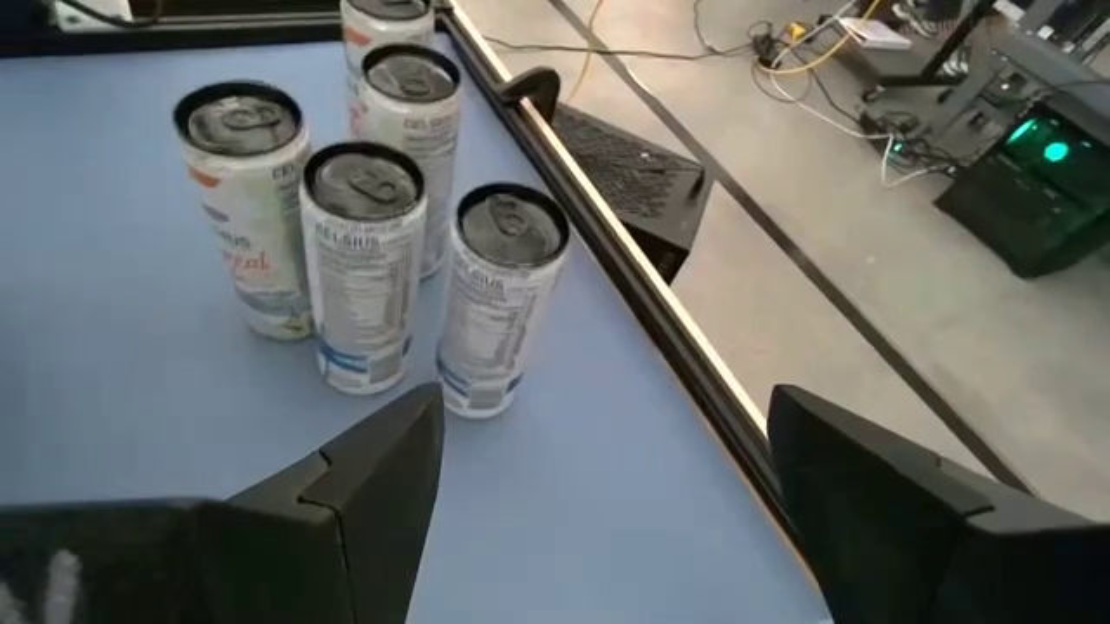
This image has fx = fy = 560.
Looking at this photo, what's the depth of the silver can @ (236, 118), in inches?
Roughly 10.2 in from the viewpoint.

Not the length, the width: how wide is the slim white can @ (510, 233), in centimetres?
Maybe 4.8 cm.

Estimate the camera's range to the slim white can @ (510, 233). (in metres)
Looks like 0.257 m.

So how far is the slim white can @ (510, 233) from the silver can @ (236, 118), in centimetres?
Around 13.9 cm, point to point.

